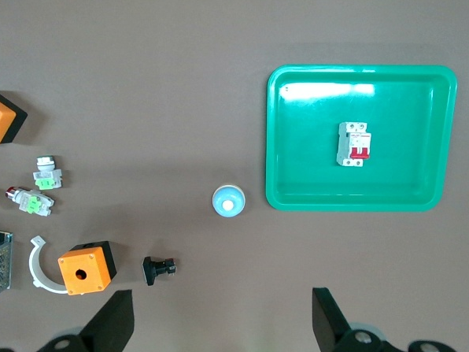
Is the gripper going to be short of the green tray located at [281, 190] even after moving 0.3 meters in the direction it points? Yes
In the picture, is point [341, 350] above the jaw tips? No.
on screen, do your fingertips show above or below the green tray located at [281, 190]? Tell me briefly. The fingertips appear below the green tray located at [281, 190] in the frame.
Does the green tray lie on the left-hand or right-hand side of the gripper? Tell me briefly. Looks like right.
